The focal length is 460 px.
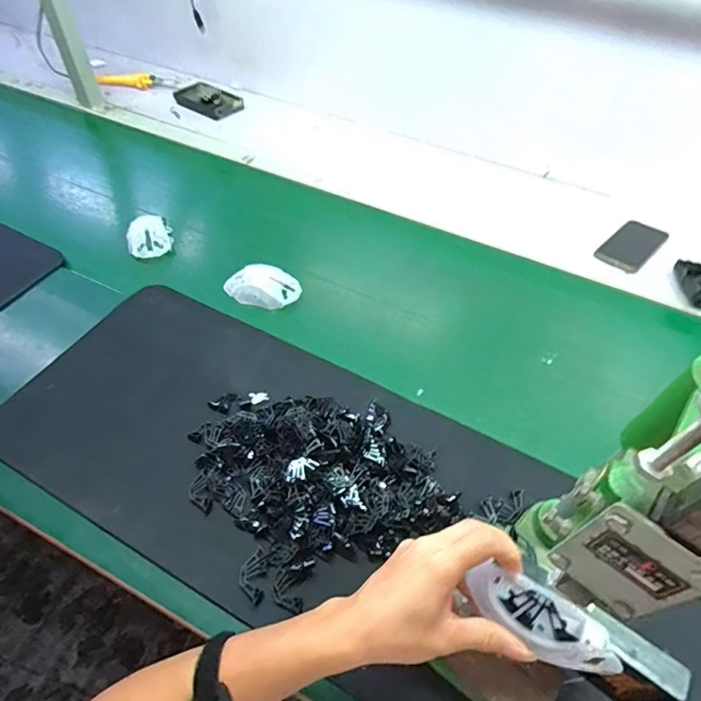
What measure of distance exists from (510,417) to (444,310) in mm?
235

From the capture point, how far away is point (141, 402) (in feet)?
1.866

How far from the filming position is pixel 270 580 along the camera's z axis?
0.452 metres

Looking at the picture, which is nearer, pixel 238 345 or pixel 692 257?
pixel 238 345

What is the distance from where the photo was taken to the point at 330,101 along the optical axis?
1.580 m

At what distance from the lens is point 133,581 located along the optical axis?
443 mm

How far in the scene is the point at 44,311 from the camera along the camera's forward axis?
618mm

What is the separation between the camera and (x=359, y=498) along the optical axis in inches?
19.19

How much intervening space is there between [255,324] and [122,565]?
351mm

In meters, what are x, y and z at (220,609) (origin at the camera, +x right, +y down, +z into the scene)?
(-0.122, 0.244, 0.436)

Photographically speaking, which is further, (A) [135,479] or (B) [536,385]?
(B) [536,385]

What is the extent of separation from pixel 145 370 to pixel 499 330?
508 millimetres

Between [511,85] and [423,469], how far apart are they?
1186 millimetres

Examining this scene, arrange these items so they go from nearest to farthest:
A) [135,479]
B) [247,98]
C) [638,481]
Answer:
[638,481] → [135,479] → [247,98]

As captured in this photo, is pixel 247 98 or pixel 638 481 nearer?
pixel 638 481

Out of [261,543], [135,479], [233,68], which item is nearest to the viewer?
[261,543]

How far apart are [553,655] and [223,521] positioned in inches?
12.47

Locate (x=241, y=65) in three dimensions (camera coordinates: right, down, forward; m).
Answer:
(-0.307, -0.805, 1.307)

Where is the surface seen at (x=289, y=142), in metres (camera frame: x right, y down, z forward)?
(-0.170, -0.577, 1.289)

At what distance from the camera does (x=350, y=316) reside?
672mm

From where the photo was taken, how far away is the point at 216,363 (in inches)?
23.75

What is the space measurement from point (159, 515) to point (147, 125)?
2.953ft

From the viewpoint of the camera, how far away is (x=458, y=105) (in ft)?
5.194
